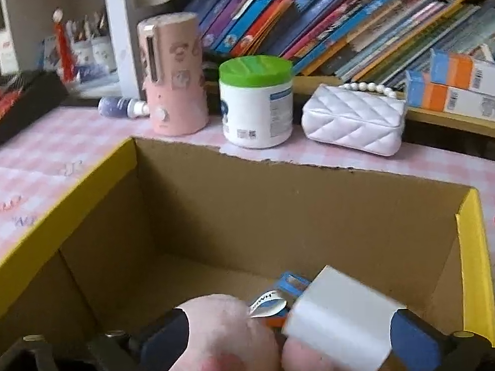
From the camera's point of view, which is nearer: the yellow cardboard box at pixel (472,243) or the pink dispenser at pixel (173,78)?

Looks like the yellow cardboard box.

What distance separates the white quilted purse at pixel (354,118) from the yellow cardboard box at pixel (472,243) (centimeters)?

I get 28.2cm.

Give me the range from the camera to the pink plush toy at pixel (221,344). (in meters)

Roughly 0.173m.

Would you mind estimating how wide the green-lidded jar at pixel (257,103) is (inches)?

Around 3.4in, I'd say.

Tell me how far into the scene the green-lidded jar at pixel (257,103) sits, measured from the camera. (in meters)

Estimated at 0.424m.

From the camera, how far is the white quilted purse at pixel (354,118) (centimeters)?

I'd say 42.7cm.

